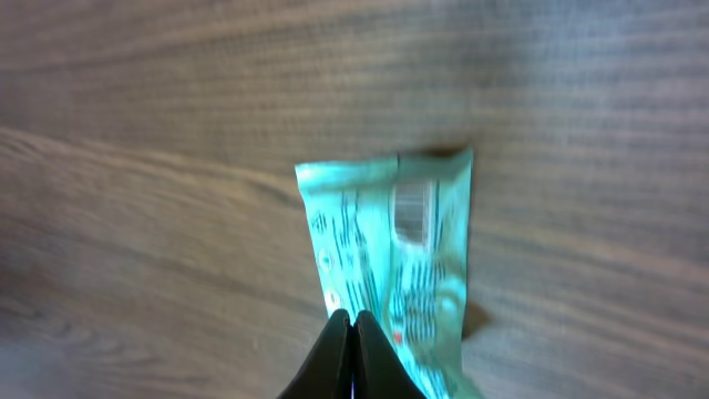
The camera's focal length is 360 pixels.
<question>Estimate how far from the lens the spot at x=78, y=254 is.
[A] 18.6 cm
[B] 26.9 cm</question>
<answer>B</answer>
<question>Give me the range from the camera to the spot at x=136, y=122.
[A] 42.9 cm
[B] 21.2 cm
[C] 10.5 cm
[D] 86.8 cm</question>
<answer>B</answer>
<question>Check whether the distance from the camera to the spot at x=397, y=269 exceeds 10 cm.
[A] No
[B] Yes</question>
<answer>B</answer>
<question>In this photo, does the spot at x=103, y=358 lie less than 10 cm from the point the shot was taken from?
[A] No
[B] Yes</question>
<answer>A</answer>
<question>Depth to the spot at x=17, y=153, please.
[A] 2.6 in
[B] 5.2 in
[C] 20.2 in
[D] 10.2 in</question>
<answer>D</answer>
